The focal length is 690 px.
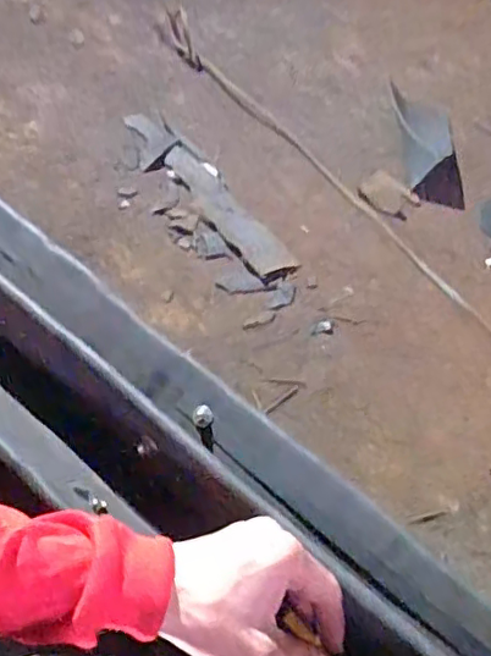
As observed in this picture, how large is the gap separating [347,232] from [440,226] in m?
0.136

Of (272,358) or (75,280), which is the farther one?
(272,358)

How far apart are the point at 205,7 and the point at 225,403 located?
123.0cm

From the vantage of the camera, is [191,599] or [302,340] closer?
[191,599]

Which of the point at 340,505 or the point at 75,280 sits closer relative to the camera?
the point at 340,505

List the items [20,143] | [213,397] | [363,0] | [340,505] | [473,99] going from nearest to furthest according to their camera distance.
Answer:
[340,505], [213,397], [20,143], [473,99], [363,0]

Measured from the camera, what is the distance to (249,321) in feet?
3.077

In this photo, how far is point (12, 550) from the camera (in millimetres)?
322

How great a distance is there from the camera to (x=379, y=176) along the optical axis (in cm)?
112.0

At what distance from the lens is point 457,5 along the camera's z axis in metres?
1.478

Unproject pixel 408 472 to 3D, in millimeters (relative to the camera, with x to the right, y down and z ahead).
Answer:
(201, 179, 848)

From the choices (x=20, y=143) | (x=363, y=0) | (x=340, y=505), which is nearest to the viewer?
(x=340, y=505)

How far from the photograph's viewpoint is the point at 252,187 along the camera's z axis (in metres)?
1.188

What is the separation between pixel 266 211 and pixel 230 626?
2.871 ft

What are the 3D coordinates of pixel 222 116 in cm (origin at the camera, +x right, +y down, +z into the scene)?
(-4.1, -35.2, 123.5)

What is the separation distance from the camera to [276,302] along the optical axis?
0.954 meters

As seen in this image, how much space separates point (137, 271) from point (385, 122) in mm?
541

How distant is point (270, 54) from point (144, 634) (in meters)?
1.402

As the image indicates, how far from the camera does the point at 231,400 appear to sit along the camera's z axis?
53.8 centimetres

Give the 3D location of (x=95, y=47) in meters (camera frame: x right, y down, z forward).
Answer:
(-0.253, -0.463, 1.217)

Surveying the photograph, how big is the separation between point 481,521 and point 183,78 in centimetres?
86.6

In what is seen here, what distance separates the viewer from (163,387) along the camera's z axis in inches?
21.62

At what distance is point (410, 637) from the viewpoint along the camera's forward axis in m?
0.395
